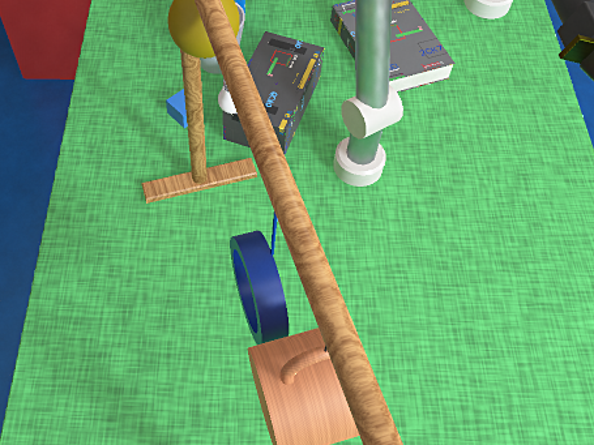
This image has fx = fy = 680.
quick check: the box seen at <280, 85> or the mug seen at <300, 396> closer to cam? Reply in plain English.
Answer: Going with the mug.
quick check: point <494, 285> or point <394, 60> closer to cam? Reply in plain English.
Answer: Going with point <494, 285>.
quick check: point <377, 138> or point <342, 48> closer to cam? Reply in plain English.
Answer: Going with point <377, 138>.
